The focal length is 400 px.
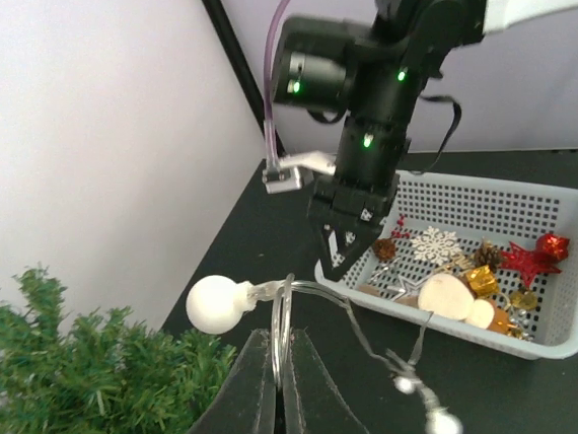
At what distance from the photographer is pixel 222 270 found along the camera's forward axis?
0.845 metres

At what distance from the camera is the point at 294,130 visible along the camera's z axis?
1061 millimetres

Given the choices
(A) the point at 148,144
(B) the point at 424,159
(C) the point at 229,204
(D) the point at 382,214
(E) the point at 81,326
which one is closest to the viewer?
(D) the point at 382,214

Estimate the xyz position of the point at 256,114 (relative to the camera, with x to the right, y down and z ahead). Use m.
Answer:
(-0.086, -0.267, 1.028)

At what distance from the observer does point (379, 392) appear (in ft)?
1.875

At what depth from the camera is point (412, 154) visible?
910 mm

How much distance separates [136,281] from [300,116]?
0.567m

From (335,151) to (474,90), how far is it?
372 millimetres

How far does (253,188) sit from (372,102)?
0.696m

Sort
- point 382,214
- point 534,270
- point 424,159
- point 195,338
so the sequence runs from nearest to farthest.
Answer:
1. point 382,214
2. point 195,338
3. point 534,270
4. point 424,159

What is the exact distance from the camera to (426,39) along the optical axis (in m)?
0.274

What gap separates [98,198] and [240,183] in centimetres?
40.5

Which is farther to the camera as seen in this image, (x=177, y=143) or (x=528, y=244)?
(x=177, y=143)

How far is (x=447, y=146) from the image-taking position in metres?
0.920

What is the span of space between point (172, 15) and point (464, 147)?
68.4 cm

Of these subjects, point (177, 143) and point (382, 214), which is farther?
point (177, 143)

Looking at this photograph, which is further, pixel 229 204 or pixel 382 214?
pixel 229 204

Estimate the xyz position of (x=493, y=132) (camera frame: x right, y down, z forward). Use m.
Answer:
(0.435, -0.181, 0.852)

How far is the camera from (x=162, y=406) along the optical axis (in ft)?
1.068

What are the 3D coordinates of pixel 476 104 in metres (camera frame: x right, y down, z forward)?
(0.384, -0.230, 0.819)

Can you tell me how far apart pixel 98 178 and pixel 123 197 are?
0.188ft

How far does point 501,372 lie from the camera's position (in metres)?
0.538

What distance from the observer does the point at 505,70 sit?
29.37 inches
